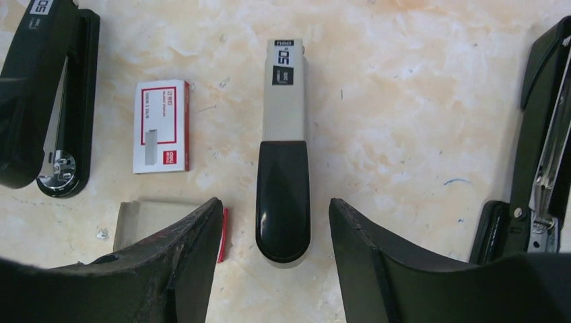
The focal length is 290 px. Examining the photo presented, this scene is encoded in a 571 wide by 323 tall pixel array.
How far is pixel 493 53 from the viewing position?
0.724 ft

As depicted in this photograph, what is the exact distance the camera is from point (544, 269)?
3.3cm

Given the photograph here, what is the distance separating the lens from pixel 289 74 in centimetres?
18.1

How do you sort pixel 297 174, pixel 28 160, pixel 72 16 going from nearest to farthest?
pixel 297 174, pixel 28 160, pixel 72 16

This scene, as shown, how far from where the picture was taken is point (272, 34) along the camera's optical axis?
23.2cm

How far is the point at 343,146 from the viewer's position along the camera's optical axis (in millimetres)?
215

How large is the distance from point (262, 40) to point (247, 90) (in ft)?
0.14

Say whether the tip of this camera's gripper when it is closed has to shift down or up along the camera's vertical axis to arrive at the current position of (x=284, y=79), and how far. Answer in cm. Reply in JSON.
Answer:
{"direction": "up", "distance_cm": 7.2}

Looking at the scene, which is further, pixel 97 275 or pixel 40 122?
pixel 40 122

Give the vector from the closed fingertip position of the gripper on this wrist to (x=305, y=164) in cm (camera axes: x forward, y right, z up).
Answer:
(0.4, 1.4, 2.0)

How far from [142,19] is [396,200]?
0.815 feet

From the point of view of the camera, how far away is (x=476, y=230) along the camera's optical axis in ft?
0.66

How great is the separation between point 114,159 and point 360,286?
20.6 centimetres

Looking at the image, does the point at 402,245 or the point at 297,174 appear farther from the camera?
the point at 297,174

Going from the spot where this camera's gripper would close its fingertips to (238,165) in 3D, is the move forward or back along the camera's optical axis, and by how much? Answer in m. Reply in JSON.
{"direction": "forward", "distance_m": 0.067}

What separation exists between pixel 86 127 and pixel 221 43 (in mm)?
123

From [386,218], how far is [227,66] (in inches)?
6.54

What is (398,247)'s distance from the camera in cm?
8.3

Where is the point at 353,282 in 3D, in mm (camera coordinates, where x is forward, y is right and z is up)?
(101, 24, -41)

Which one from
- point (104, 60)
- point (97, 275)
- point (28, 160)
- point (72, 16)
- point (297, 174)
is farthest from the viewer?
point (104, 60)

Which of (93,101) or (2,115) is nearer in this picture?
(2,115)

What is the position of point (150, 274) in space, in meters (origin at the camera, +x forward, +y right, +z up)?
(0.065, -0.031, -0.025)

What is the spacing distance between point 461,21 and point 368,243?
0.23 meters

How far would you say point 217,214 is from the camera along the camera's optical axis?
0.13 m

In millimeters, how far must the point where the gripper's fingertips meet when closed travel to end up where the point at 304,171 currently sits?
21

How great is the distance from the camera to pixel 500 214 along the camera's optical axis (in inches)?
7.55

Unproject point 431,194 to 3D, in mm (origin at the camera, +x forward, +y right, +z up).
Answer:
(206, 104, -22)
